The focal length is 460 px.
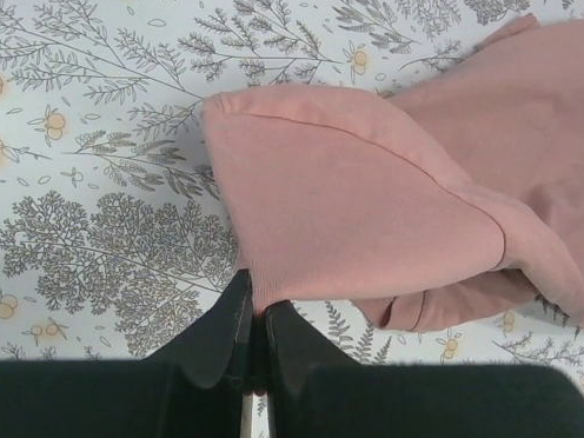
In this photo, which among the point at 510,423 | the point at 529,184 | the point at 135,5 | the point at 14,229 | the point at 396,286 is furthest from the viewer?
the point at 529,184

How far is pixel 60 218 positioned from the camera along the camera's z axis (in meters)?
0.279

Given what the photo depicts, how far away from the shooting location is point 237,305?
0.110 meters

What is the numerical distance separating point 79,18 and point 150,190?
0.117 m

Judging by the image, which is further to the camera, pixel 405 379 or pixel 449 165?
pixel 449 165

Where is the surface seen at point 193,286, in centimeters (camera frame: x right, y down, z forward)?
(-6.7, 4.6, 30.8)

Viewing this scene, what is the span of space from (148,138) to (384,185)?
0.504 ft

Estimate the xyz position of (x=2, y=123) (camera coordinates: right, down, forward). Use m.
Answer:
(-0.176, -0.058, 0.268)

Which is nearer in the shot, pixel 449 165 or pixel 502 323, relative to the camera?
pixel 449 165

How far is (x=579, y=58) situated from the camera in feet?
1.285

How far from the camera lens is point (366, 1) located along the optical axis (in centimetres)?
35.7

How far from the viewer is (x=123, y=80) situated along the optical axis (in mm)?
294

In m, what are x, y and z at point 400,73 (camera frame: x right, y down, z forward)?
(0.084, -0.113, 0.367)

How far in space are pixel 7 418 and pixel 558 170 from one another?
441mm

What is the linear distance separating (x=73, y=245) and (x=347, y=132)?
0.185 meters

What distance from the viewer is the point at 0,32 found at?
268 mm

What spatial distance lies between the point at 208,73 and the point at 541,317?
0.346 metres

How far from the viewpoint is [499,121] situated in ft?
1.222

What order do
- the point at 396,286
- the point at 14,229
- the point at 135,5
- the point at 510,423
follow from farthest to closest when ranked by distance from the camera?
the point at 135,5
the point at 14,229
the point at 396,286
the point at 510,423

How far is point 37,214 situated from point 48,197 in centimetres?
1.3

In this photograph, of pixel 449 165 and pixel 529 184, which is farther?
pixel 529 184

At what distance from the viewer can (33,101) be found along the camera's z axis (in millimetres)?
275

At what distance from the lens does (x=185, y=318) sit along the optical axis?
306 mm
